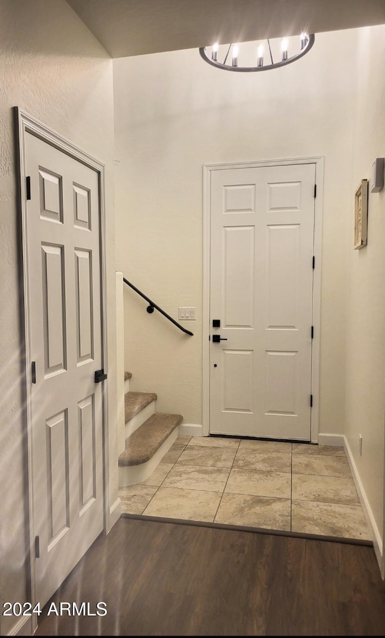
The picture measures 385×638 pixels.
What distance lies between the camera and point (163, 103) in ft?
13.0

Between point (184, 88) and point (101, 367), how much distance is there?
2.69 meters

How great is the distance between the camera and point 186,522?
256 centimetres

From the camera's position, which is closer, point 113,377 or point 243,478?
point 113,377

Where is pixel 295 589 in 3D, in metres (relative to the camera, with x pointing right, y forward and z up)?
(0.45, 2.00, -1.18)

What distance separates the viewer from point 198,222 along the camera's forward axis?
12.9 feet

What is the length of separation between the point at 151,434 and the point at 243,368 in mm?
976

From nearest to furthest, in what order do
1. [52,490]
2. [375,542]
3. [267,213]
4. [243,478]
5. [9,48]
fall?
[9,48], [52,490], [375,542], [243,478], [267,213]

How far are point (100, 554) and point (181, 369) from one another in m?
1.98

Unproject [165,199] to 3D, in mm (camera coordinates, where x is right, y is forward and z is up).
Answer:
(-240, 3996, 1046)

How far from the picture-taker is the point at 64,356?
2031 millimetres

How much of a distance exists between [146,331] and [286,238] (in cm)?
147

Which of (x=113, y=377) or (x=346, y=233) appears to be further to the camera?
(x=346, y=233)

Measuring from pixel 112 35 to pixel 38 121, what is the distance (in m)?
0.77

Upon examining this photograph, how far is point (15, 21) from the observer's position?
5.26ft

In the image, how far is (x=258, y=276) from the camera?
3.86 meters

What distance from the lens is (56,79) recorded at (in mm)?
1900

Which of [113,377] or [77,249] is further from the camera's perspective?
[113,377]

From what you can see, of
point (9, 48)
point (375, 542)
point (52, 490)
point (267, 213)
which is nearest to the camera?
point (9, 48)

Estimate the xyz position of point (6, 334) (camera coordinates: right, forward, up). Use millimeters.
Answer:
(-656, 1613, -56)

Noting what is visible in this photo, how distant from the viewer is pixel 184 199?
3953 millimetres

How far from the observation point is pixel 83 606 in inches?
74.9

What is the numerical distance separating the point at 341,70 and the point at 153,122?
1.58 meters
